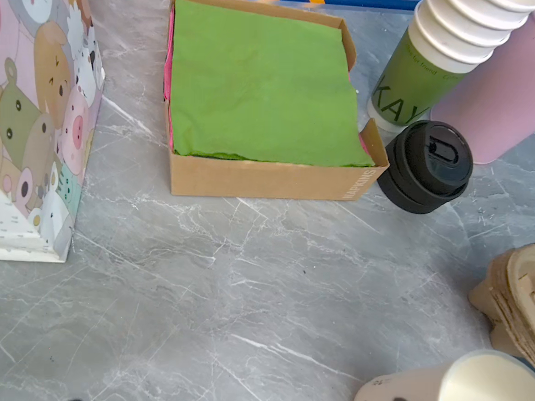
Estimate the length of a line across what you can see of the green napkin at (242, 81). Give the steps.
True size ~ 19.4 cm
Edges: (172, 76), (354, 90)
Apparent size = sqrt((354 - 172)**2 + (90 - 76)**2) = 183 px
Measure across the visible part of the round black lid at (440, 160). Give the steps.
True size ~ 7.7 cm
Edges: (421, 121), (455, 190)
Apparent size = sqrt((455 - 421)**2 + (190 - 121)**2) = 77 px
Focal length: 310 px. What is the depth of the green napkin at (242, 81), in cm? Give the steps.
Distance from the camera = focal length * true size / apparent size = 310 * 19.4 / 183 = 32.9 cm
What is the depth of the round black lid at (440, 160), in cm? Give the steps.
Distance from the camera = focal length * true size / apparent size = 310 * 7.7 / 77 = 31.0 cm
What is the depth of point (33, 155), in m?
0.192
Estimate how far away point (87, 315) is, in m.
0.248
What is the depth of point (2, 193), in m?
0.164
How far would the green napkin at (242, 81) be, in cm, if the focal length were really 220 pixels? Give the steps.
Distance from the camera = focal length * true size / apparent size = 220 * 19.4 / 183 = 23.3 cm
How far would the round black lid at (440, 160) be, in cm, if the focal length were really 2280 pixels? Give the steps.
Distance from the camera = focal length * true size / apparent size = 2280 * 7.7 / 77 = 228.0 cm
